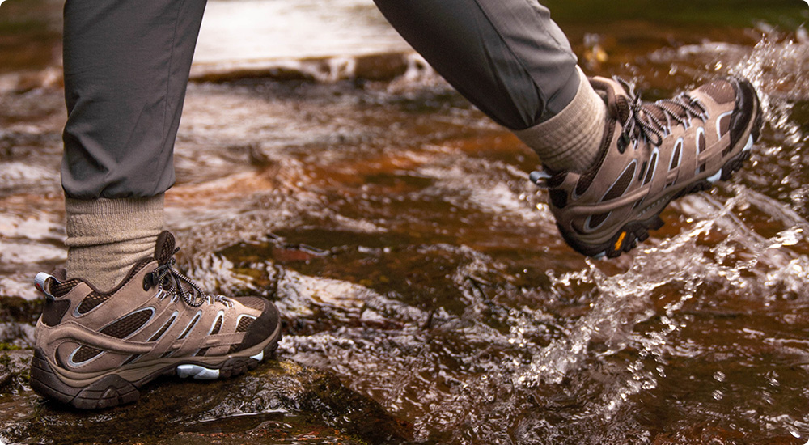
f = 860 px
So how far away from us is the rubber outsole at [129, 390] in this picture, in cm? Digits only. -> 98.1
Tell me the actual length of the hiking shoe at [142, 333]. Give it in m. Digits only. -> 0.274
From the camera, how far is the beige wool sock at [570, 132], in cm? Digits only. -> 97.7
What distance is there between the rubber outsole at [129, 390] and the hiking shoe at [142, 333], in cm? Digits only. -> 7.1
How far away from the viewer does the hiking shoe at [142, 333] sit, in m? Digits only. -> 0.967
